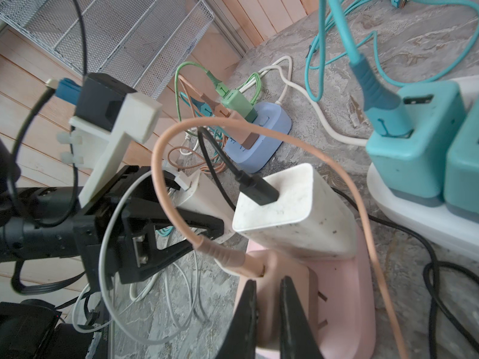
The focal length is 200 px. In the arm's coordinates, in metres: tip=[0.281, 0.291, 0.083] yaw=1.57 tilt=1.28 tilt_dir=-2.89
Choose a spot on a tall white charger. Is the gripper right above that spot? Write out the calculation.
Tall white charger: at (304, 226)
Going straight down, the gripper lands at: (260, 289)
Offset right in the picture ≈ 0.028 m
Offset up in the picture ≈ 0.020 m
Picture right, in the arm's axes = (cos(yaw), sin(yaw)) = (cos(1.57), sin(1.57)) = (0.001, 1.000)
Picture up, in the arm's axes = (-sin(yaw), cos(yaw)) = (-1.000, 0.001)
Move = offset right * picture right + offset up * picture up = 0.028 * (0.001, 1.000) + 0.020 * (-1.000, 0.001) = (-0.020, 0.028) m
New position = tip + move = (0.281, 0.291) + (-0.020, 0.028) = (0.261, 0.319) m
Length of the move = sqrt((-0.020)^2 + 0.028^2) = 0.034 m
Lined up (within 0.02 m)? 0.034 >= 0.02, so no
